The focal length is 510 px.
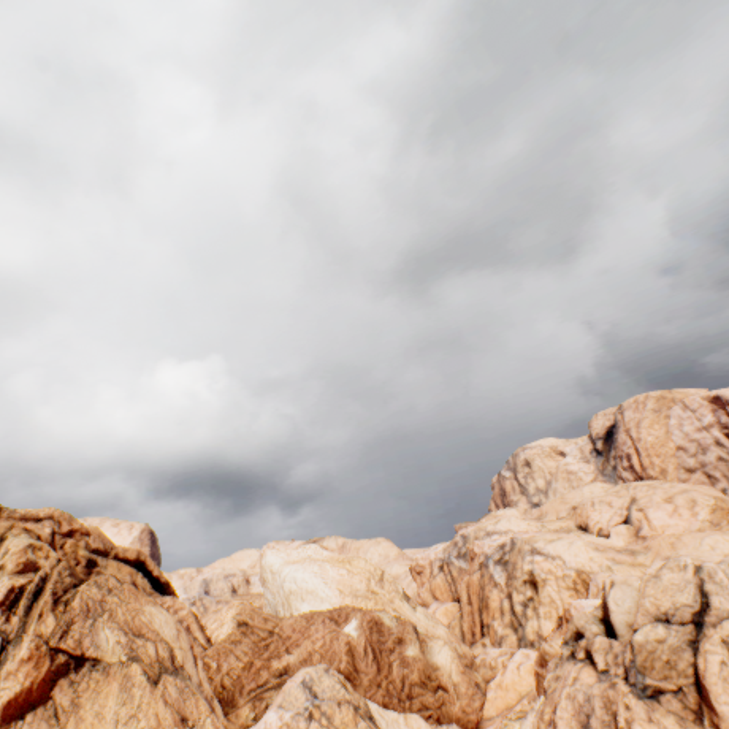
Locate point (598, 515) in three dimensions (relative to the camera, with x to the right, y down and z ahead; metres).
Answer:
(35.15, 22.55, 77.86)

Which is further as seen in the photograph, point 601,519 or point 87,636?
point 601,519

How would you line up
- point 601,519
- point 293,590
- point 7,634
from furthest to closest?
1. point 601,519
2. point 293,590
3. point 7,634

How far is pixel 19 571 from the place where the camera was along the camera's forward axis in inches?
1371

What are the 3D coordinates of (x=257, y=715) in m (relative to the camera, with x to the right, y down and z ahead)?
(-7.92, 25.87, 39.31)

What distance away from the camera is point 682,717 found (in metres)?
18.7

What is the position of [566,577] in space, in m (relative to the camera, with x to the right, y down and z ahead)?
(23.92, 25.06, 61.77)

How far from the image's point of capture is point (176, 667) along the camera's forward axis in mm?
39702

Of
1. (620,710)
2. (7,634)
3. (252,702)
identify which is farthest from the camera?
(252,702)

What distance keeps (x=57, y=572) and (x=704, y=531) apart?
72.6m

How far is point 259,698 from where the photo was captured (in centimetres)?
4037

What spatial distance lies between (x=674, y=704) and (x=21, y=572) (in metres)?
37.7

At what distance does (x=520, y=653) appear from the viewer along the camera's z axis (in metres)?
52.8

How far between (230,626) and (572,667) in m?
58.0

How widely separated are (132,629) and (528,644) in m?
44.8

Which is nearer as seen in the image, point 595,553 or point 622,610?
point 622,610

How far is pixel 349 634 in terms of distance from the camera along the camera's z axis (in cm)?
4466

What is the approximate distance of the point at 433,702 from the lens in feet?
149

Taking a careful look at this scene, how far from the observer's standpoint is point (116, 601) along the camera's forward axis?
39.4 metres

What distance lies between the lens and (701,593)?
65.7 ft

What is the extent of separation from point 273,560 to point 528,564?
31640 millimetres

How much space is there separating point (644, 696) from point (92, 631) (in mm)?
34022

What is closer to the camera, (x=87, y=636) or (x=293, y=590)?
(x=87, y=636)
